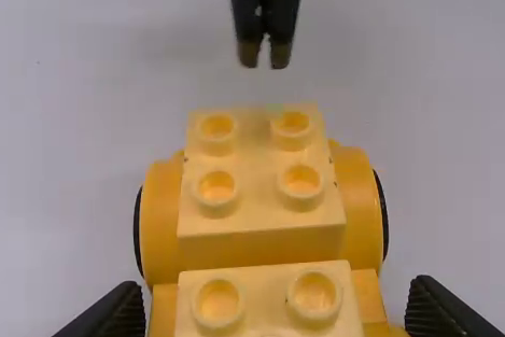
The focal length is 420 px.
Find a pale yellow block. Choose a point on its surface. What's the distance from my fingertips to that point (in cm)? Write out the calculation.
Where the fingertips would meet: at (277, 303), depth ≈ 9.5 cm
Pale yellow block: at (257, 328), depth ≈ 6.9 cm
Ahead = object depth - fingertip depth = 6.9 - 9.5 = -2.6 cm
Right of the fingertips ≈ -0.3 cm
Down from the fingertips ≈ -0.5 cm
Distance = √(ahead² + right² + down²) = √((-2.6)² + (-0.3)² + (-0.5)²) = 2.7 cm
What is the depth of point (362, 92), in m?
0.167
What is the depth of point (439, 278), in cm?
11.6
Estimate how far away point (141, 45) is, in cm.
19.2
